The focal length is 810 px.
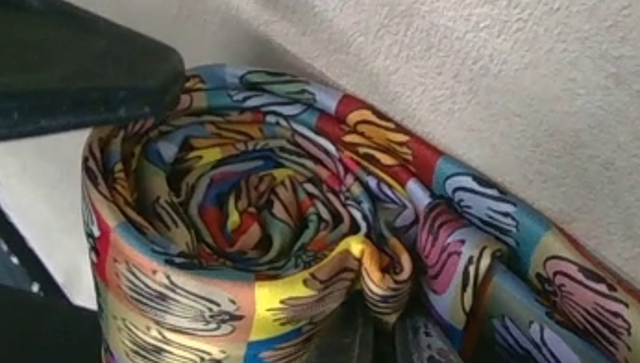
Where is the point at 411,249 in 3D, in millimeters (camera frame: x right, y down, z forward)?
(15, 11, 133)

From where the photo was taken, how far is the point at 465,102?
12.6 cm

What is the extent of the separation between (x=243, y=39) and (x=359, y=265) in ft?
0.197

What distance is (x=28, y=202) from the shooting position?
1.106ft

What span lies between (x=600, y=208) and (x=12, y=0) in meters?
0.099

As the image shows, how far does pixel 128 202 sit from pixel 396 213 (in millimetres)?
44

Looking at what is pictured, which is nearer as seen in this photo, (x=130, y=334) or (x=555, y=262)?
(x=555, y=262)

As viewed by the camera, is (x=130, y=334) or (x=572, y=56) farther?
(x=130, y=334)

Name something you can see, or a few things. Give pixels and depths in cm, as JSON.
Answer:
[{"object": "roll", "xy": [233, 189], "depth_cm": 14.1}]

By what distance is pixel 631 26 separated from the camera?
0.097 meters

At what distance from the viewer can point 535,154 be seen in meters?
0.119

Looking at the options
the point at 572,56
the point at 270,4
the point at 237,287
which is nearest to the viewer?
the point at 572,56

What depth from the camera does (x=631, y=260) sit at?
11.4cm

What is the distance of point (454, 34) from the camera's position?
0.121 meters

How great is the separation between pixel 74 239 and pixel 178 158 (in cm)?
18.4

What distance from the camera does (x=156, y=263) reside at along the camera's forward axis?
128 millimetres

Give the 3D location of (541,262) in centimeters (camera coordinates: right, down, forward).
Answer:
(3.4, 1.2, 12.1)

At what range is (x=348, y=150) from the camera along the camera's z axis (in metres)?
0.139
